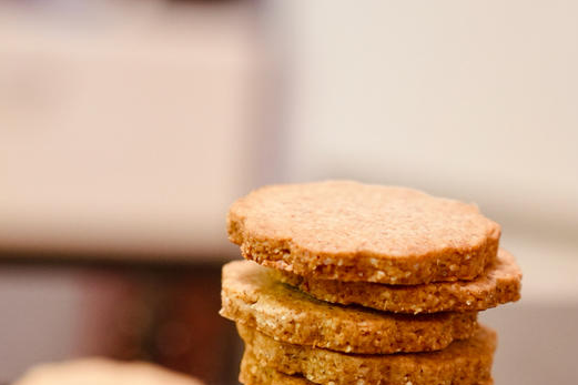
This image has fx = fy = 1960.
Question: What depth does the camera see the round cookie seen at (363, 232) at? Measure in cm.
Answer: 43.2

